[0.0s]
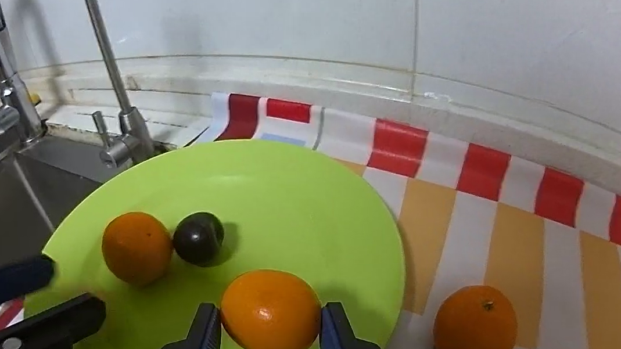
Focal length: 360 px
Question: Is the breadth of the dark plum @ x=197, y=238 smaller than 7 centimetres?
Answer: Yes

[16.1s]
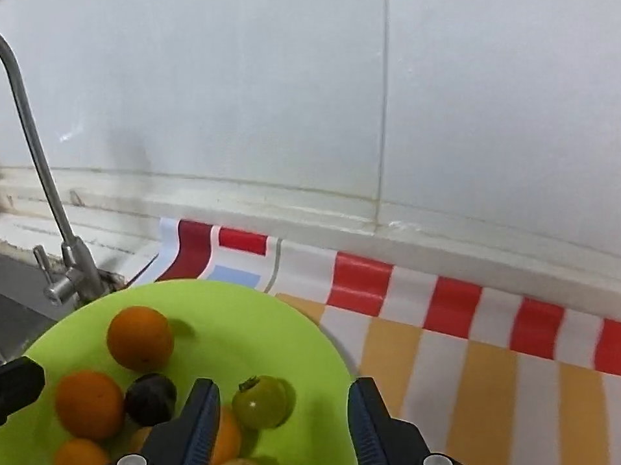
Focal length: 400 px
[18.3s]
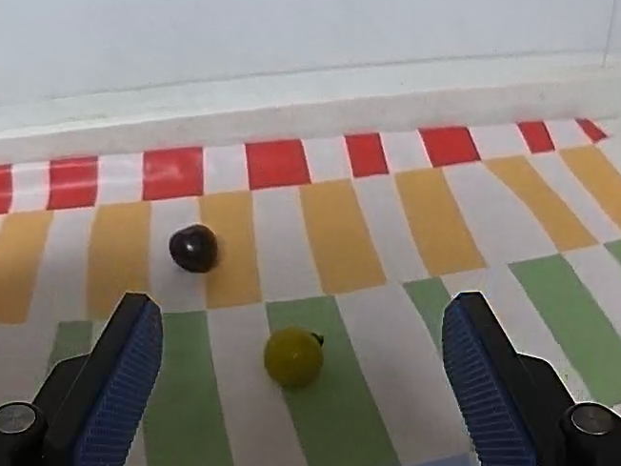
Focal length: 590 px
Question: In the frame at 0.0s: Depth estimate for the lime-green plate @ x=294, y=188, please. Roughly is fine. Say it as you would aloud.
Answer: Twenty-three centimetres

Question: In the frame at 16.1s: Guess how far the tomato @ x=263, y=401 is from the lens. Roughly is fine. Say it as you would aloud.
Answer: Nineteen centimetres

